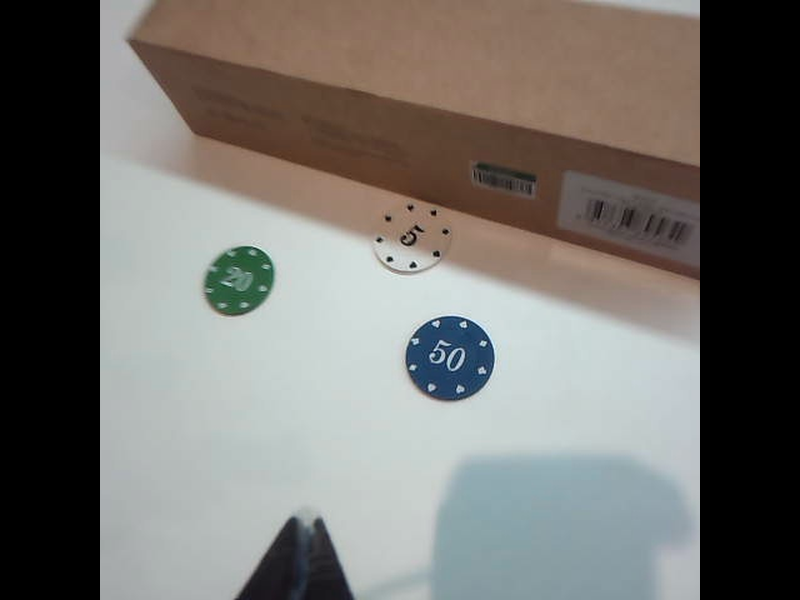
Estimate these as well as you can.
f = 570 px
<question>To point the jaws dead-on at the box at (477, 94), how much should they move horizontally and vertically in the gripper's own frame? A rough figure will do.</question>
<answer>Right by 5 cm, then up by 3 cm.</answer>
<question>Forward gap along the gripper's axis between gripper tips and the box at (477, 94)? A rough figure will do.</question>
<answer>16 cm.</answer>
